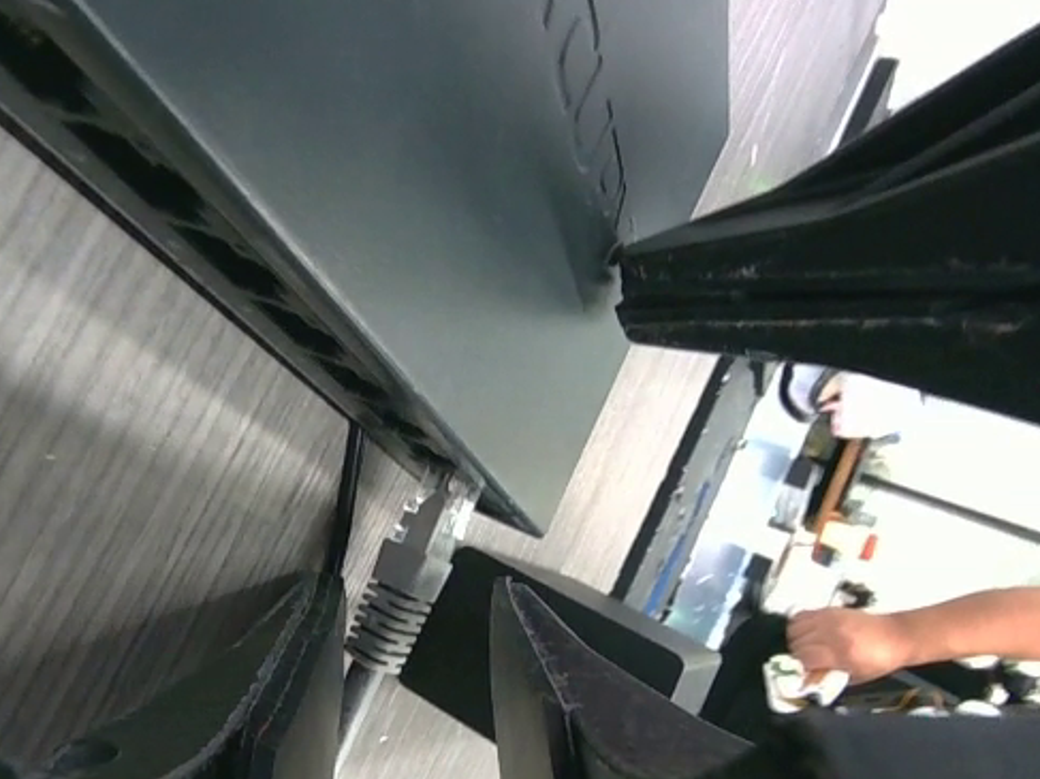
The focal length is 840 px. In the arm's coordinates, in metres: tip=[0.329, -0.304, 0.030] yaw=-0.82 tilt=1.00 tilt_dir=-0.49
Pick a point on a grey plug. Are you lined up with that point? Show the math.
Grey plug: pixel (400, 573)
Going straight down, the gripper lands at: (412, 589)
Gap right in the image: about -0.004 m
Gap up in the image: about 0.006 m
Image right, in the arm's axes = (cos(yaw), sin(yaw)) = (cos(-0.82), sin(-0.82)) = (0.682, -0.731)
Image up, in the arm's axes = (-sin(yaw), cos(yaw)) = (0.731, 0.682)
Move = gap right * image right + gap up * image up = -0.004 * (0.682, -0.731) + 0.006 * (0.731, 0.682) = (0.002, 0.007) m
Goal = tip + move = (0.329, -0.304) + (0.002, 0.007) = (0.331, -0.297) m
Length of the move = sqrt(0.002^2 + 0.007^2) = 0.007 m
Lined up (within 0.02 m)? 0.007 < 0.02, so yes
